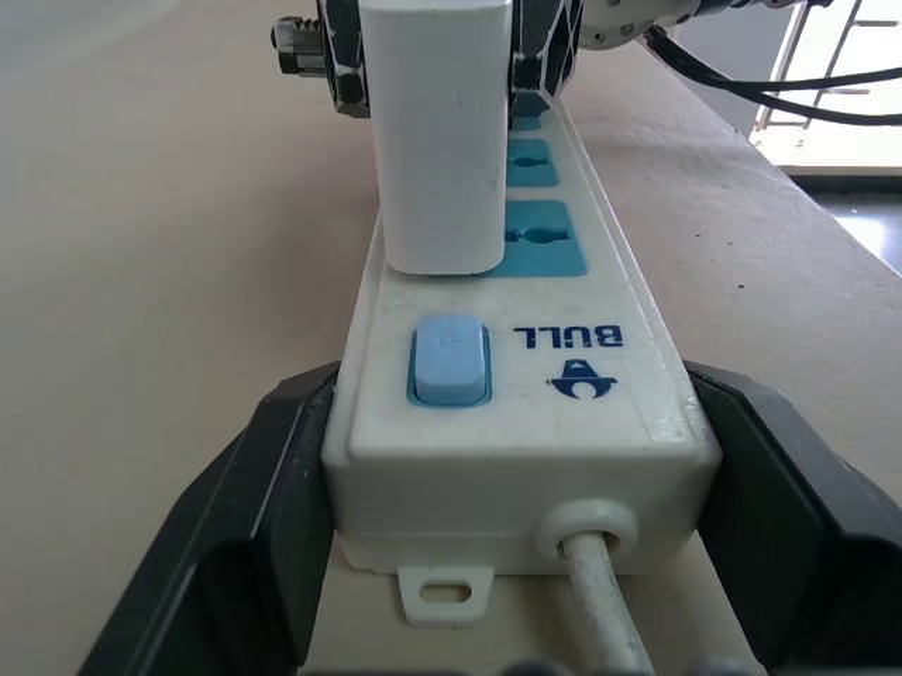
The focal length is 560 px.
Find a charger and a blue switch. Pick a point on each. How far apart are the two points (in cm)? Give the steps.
Charger: pixel (433, 133), depth ≈ 8.7 cm
Blue switch: pixel (447, 362), depth ≈ 8.4 cm
Gap across the image ≈ 3.6 cm
Depth gap = 8.7 − 8.4 = 0.3 cm
Straight-line distance = √(gap across the image² + depth gap²) = √(3.6² + 0.3²) = 3.6 cm
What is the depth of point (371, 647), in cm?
8.8
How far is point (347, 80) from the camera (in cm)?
10.2
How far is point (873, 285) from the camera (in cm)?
16.5
